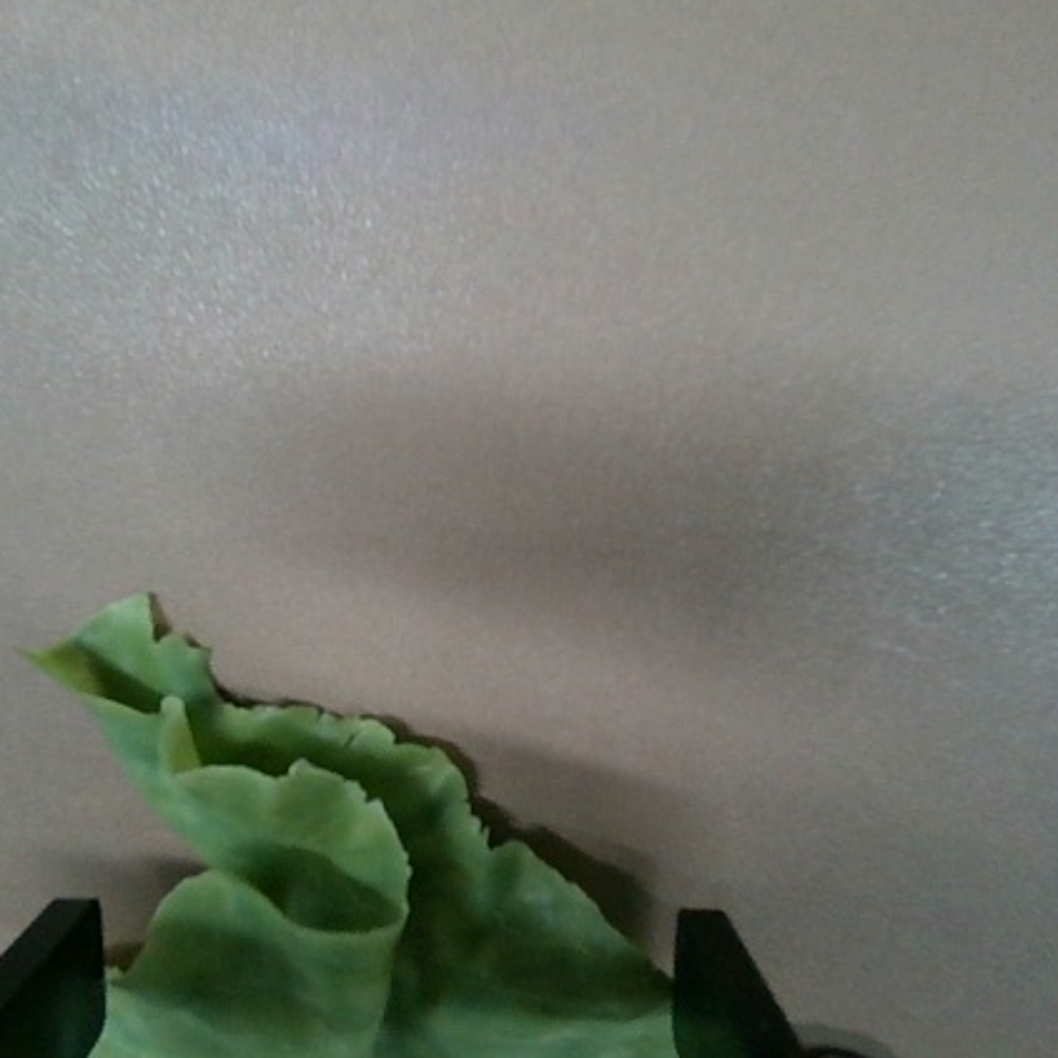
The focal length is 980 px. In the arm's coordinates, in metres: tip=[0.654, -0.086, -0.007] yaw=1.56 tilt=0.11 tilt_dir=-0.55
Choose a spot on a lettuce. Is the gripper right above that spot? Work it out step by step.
Lettuce: pixel (367, 976)
Going straight down, the gripper lands at: (390, 954)
Offset right in the picture ≈ 0.000 m
Offset up in the picture ≈ 0.010 m (measured in the arm's xy plane; from this camera angle, the point appears below the landing spot)
Picture right, in the arm's axes = (cos(yaw), sin(yaw)) = (cos(1.56), sin(1.56)) = (0.011, 1.000)
Picture up, in the arm's axes = (-sin(yaw), cos(yaw)) = (-1.000, 0.011)
Move = offset right × picture right + offset up × picture up = 0.000 × (0.011, 1.000) + 0.010 × (-1.000, 0.011) = (-0.010, 0.000) m
Goal = tip + move = (0.654, -0.086) + (-0.010, 0.000) = (0.644, -0.086) m
Length of the move = √((-0.010)² + 0.000²) = 0.010 m
Lined up (within 0.02 m)? 0.010 < 0.02, so yes
